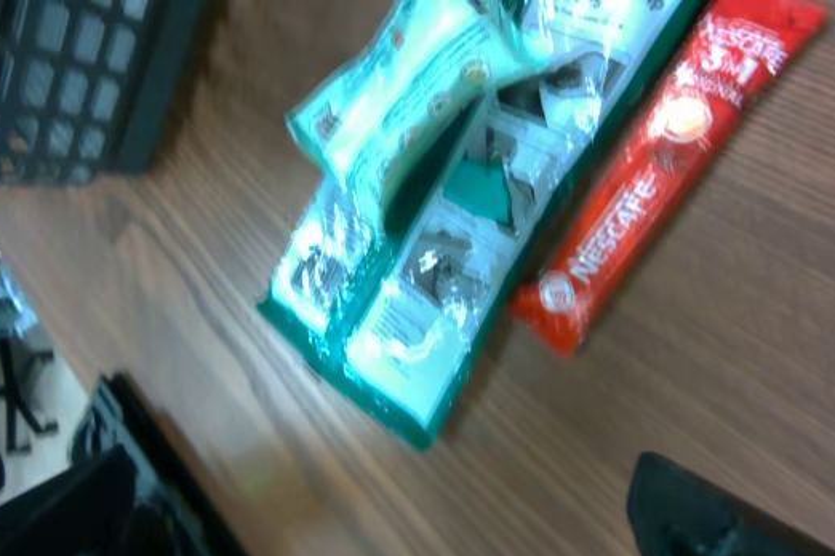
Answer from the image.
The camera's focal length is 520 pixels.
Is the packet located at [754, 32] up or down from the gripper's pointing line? Go up.
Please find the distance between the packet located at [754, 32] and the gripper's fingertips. My estimate: 0.208 m.
